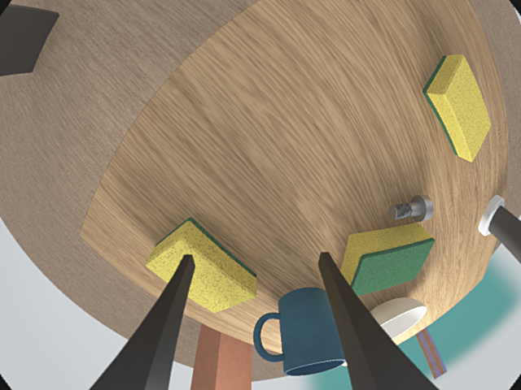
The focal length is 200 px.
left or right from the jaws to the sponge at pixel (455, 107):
right
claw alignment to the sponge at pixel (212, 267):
0.041 metres left; 0.064 metres down
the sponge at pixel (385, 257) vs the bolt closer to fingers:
the sponge
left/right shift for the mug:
0.053 metres right
